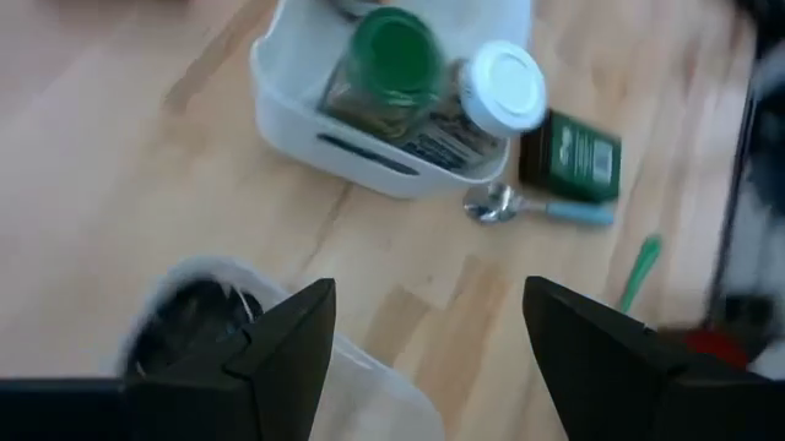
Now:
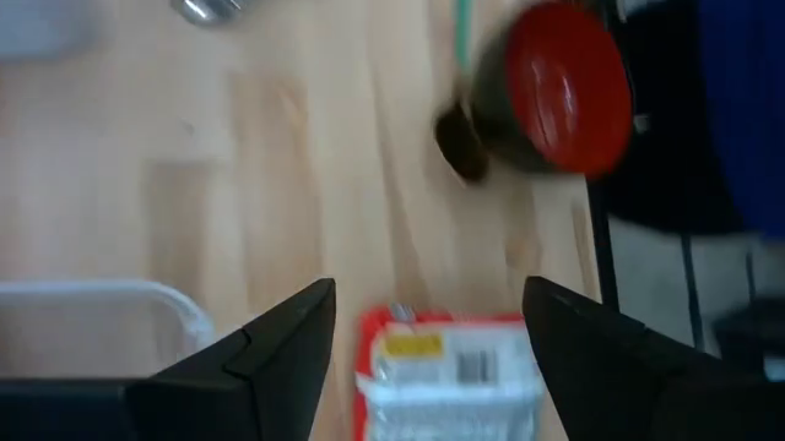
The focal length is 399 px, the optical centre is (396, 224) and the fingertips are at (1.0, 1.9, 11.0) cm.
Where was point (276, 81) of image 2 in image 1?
[495, 274]
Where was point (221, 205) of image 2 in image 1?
[419, 337]
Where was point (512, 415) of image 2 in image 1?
out of view
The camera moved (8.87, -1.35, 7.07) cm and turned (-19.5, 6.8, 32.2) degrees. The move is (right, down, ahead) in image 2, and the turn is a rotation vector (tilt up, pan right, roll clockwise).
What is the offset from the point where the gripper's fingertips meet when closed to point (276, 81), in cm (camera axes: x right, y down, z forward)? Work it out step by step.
Same point in image 1: (495, 274)
Lens distortion: small
With the camera's turn undone = (495, 274) rotated by (19.5, -6.8, -32.2) degrees = (424, 95)
Shift in x = 424 - 276 = 148 px
Pixels from centre = 424 - 396 = 28 px
Depth = (focal length * move right - pixels from centre * move ahead) / shift = (399 * 8.87 - 28 * 7.07) / 148 = (3539.13 - 197.96) / 148 = 3341.17 / 148 = 22.6 cm
Right of the camera = (x - centre x) * depth / focal length = (276 - 396) * 22.6 / 399 = -6.8 cm
Down from the camera = (y - centre y) * depth / focal length = (81 - 224) * 22.6 / 399 = -8.1 cm
Offset = (right, down, depth) - fingertips = (-6.8, -8.1, 22.6) - (1.0, 1.9, 11.0) = (-7.8, -10.0, 11.6) cm
Between the fingers? no
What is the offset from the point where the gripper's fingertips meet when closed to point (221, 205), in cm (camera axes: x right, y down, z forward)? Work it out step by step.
Same point in image 1: (419, 337)
Lens distortion: small
With the camera's turn undone = (419, 337) rotated by (19.5, -6.8, -32.2) degrees = (392, 189)
Shift in x = 392 - 221 = 171 px
Pixels from centre = 392 - 396 = -4 px
Depth = (focal length * move right - pixels from centre * move ahead) / shift = (399 * 8.87 - (-4) * 7.07) / 171 = (3539.13 - (-28.28)) / 171 = 3567.41 / 171 = 20.9 cm
Right of the camera = (x - centre x) * depth / focal length = (221 - 396) * 20.9 / 399 = -9.2 cm
Down from the camera = (y - centre y) * depth / focal length = (205 - 224) * 20.9 / 399 = -1.0 cm
Offset = (right, down, depth) - fingertips = (-9.2, -1.0, 20.9) - (1.0, 1.9, 11.0) = (-10.2, -2.9, 9.9) cm
Between the fingers? no
